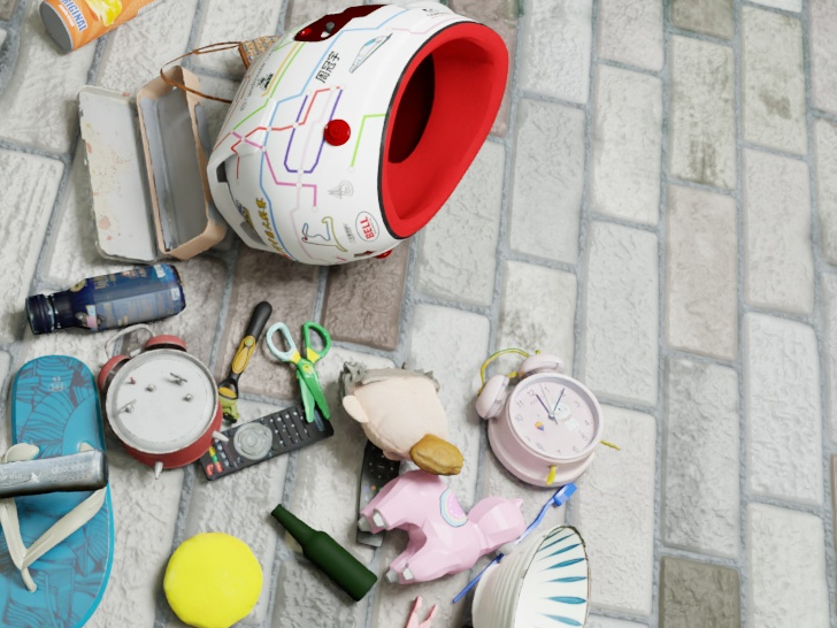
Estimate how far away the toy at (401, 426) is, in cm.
106.2
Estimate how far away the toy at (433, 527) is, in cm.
105.4
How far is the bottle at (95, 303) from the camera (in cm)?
108.9
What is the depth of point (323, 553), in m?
1.028
